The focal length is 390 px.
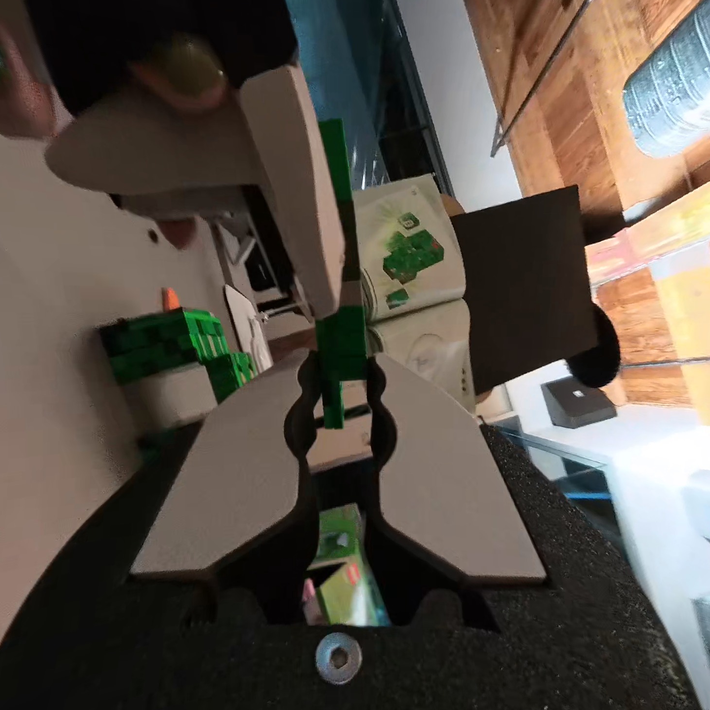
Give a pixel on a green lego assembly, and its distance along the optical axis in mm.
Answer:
[341, 349], 129 mm

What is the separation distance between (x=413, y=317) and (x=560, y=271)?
0.305 m

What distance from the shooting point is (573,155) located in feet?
12.696

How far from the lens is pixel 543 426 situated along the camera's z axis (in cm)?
394.7

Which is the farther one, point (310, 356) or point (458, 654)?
point (310, 356)

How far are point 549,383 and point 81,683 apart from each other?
4337 mm

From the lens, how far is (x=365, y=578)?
0.460m

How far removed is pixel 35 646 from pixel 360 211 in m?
0.554

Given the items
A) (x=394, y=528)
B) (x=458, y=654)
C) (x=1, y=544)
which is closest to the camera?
(x=458, y=654)

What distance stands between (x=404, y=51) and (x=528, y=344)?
15.661 feet

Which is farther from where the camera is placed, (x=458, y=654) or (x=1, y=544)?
(x=1, y=544)

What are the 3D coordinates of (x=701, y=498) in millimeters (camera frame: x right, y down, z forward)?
(2196, 932, 2497)

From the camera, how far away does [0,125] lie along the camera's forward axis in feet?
0.367

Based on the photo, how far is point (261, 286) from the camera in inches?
99.63

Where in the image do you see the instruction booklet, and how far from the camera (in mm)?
(411,253), 562 mm

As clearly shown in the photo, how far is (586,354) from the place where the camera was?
1771 mm

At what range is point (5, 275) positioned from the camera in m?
0.163

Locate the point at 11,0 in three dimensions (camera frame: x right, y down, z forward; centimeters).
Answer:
(-8.2, -8.3, 9.8)

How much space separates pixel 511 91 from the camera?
13.709 feet
